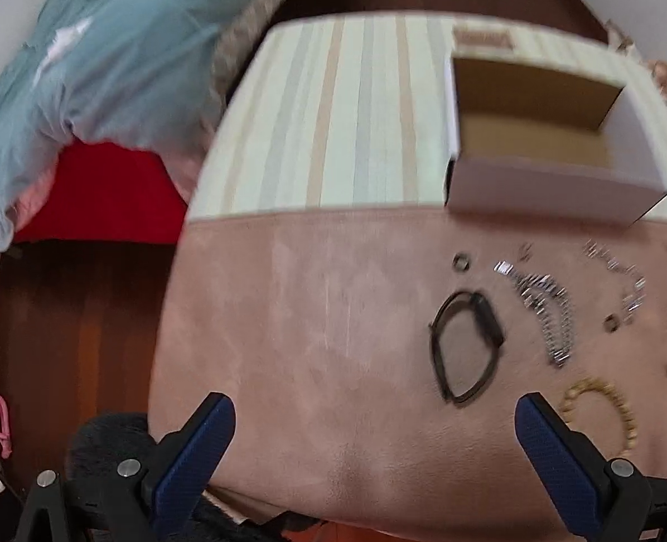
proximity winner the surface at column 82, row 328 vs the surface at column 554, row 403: The surface at column 554, row 403
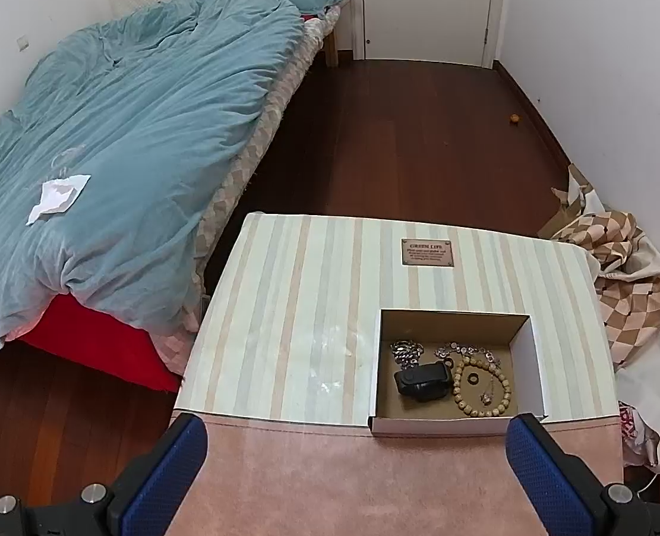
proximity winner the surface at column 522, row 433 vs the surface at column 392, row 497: The surface at column 522, row 433
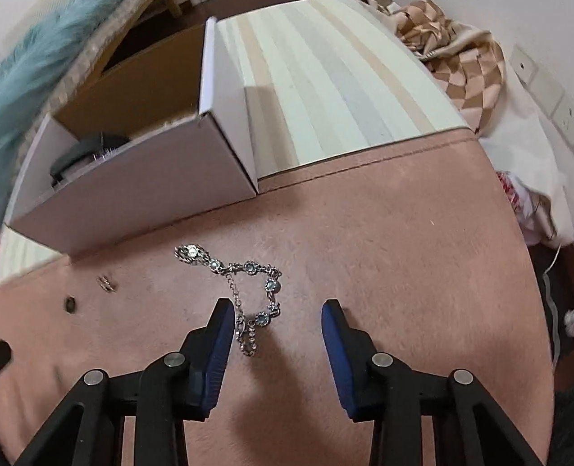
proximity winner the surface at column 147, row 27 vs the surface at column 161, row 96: The surface at column 161, row 96
